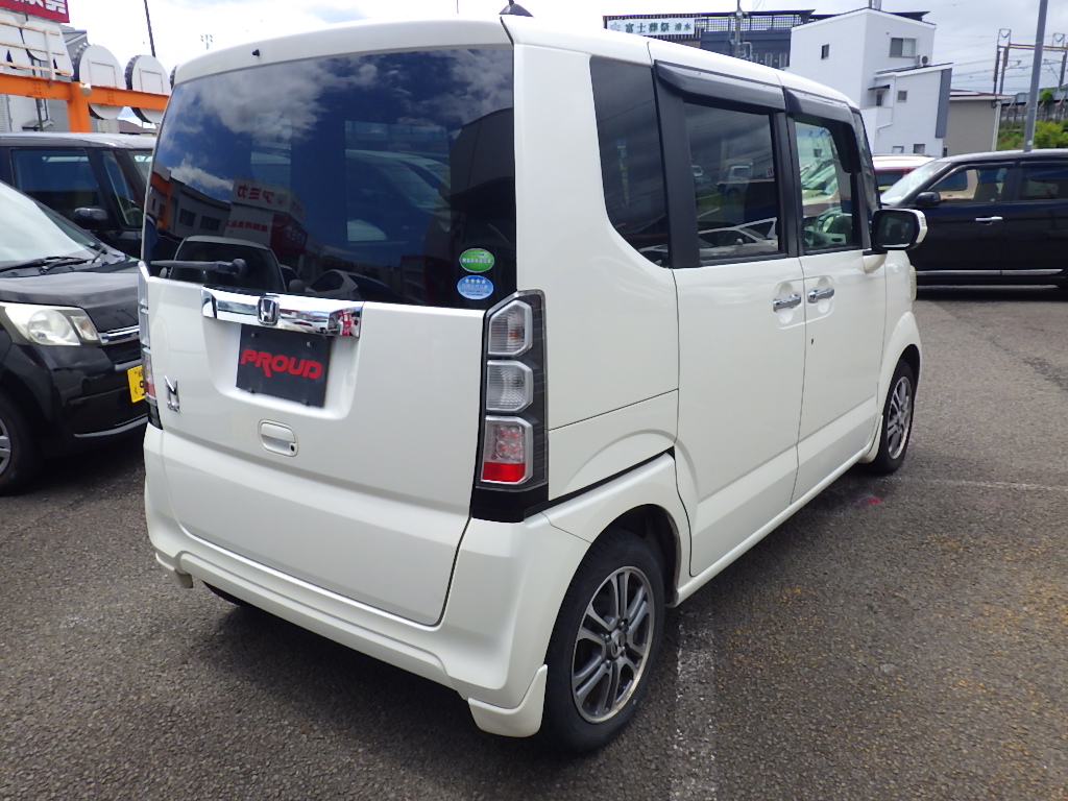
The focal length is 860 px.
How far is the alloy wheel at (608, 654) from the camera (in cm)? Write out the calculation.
Opposite edges: (632, 566), (593, 723)
Actual size ≈ 39.9 cm
Apparent size = √((632 - 593)² + (723 - 566)²) = 162 px
Depth = focal length × actual size / apparent size = 860 × 39.9 / 162 = 211.8 cm
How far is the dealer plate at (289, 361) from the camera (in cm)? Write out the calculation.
Opposite edges: (237, 360), (327, 372)
Actual size ≈ 21.7 cm
Apparent size = √((327 - 237)² + (372 - 360)²) = 91 px
Depth = focal length × actual size / apparent size = 860 × 21.7 / 91 = 205.1 cm
